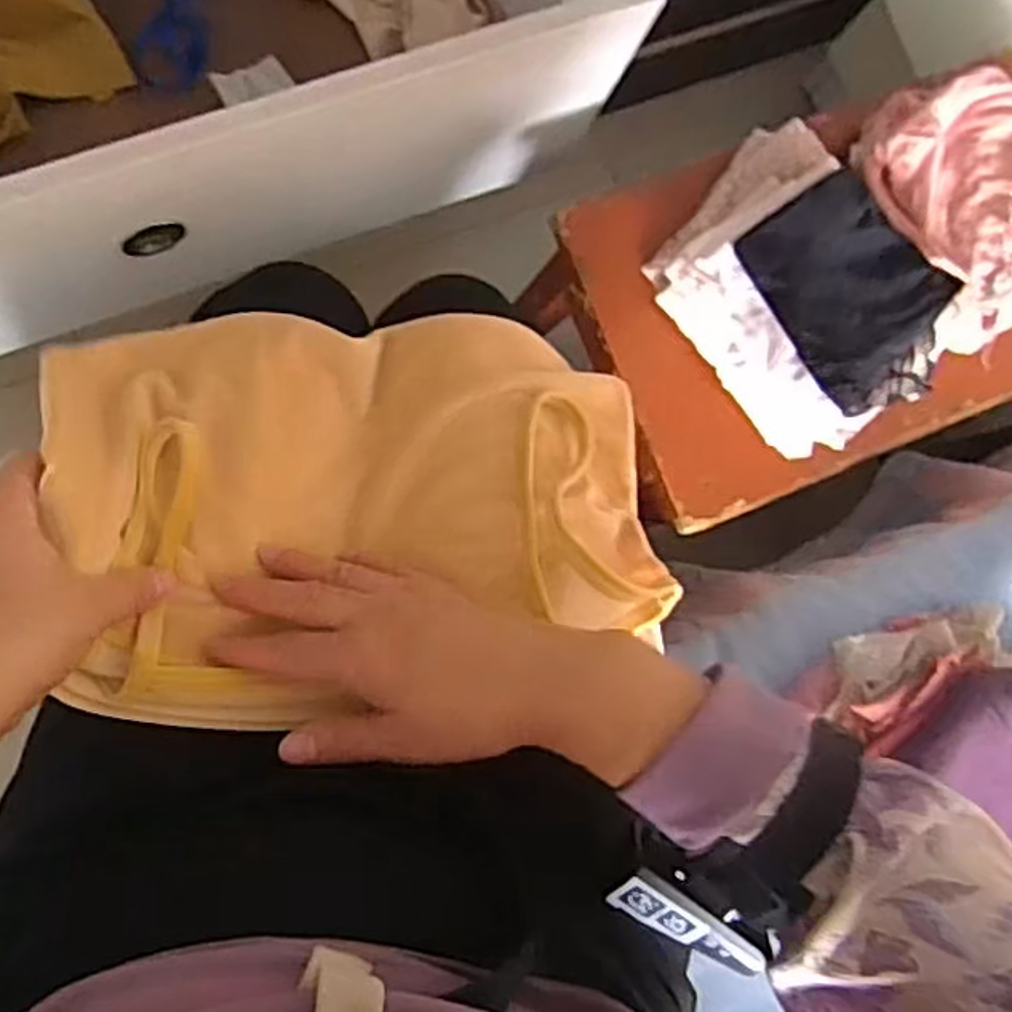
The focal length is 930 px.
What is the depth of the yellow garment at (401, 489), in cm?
44.1
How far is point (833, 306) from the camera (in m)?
0.521
